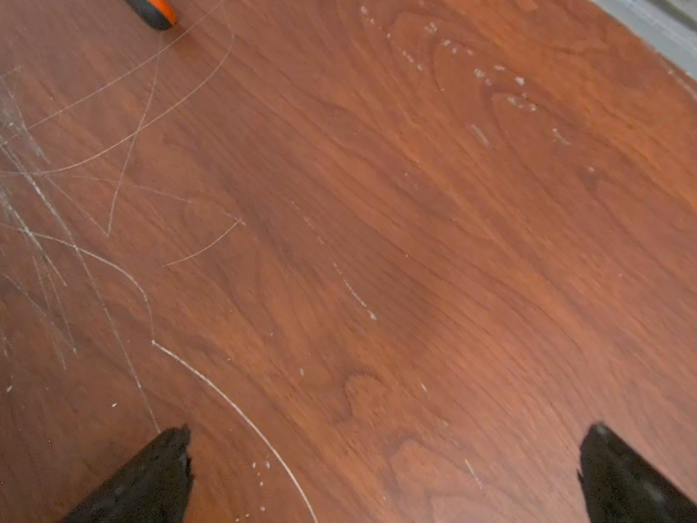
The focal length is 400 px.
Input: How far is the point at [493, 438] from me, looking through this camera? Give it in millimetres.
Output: approx. 170mm
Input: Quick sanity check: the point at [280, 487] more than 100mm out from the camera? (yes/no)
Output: yes
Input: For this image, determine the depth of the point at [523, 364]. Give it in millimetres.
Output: approx. 172mm
